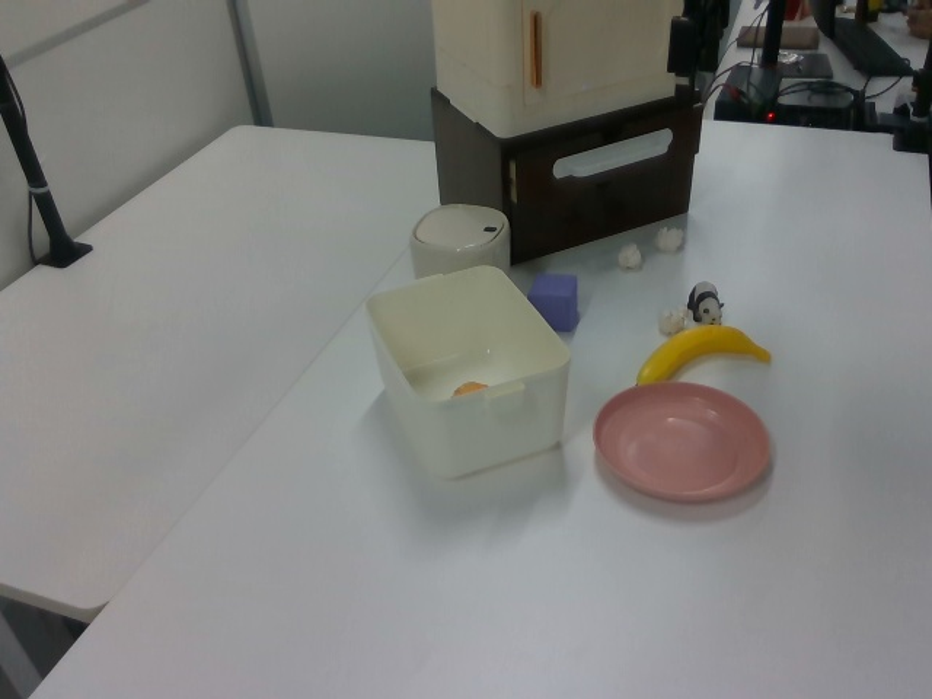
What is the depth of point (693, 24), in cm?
95.1
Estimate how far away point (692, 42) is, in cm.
96.2
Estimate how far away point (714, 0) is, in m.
0.999
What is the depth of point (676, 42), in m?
0.967
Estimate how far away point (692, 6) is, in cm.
96.8
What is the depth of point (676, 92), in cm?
101.8
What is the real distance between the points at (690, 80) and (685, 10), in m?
0.076
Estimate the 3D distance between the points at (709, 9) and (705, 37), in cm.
3.4
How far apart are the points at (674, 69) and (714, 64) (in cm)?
12.5
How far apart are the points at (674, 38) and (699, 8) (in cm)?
4.3
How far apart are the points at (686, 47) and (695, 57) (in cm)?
3.1
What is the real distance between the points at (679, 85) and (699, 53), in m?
0.040
